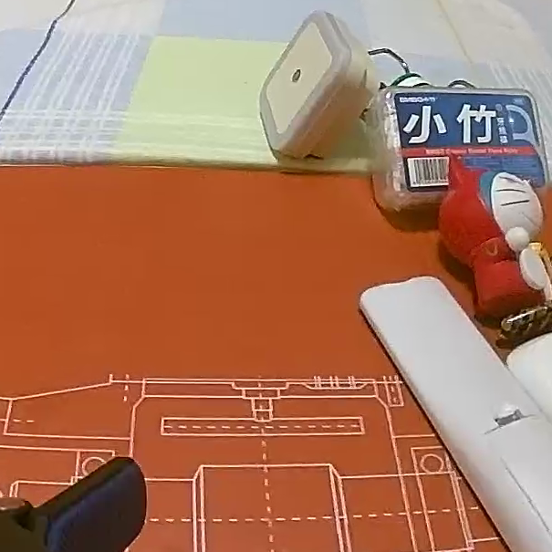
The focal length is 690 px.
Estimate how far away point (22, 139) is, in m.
0.317
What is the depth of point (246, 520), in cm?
20.5
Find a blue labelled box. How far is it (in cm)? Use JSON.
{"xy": [458, 140], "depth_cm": 31.0}
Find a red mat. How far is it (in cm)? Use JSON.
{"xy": [11, 305], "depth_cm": 24.6}
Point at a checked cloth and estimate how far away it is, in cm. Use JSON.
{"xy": [57, 67], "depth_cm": 36.8}
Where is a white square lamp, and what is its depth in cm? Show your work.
Position in the image: (312, 86)
Edges: (272, 153), (355, 37)
Size in pixels = √((355 - 272)² + (153 - 37)²) = 143 px
Real size ≈ 7.0 cm
Depth = focal length × real size / size in pixels = 690 × 7.0 / 143 = 33.8 cm
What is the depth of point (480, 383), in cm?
24.1
